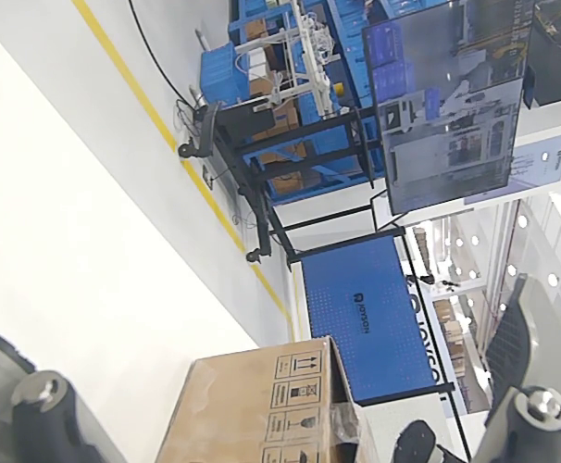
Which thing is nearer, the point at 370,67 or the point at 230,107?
the point at 370,67

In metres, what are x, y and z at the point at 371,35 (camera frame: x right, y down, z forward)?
(0.433, -0.929, 2.137)

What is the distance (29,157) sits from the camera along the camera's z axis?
33.3 centimetres

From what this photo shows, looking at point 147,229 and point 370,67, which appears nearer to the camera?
point 147,229

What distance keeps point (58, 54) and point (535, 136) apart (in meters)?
3.233

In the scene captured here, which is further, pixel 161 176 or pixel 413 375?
pixel 413 375

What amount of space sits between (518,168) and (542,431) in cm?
403.5

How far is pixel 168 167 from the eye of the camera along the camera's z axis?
2.150 meters

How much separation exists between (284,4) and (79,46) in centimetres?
287.5

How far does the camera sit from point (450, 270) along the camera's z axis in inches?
229.33

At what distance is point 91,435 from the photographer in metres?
0.076

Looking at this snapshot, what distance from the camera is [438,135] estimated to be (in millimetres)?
2634

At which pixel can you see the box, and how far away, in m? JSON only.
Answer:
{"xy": [254, 431], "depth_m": 0.365}

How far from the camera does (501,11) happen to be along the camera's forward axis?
209.0cm

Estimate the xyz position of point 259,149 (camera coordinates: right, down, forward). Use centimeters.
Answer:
(-12.7, -50.2, 278.6)

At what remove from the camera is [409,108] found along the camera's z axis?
97.39 inches

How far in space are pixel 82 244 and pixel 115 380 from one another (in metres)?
0.115

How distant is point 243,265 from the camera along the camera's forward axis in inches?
118.52
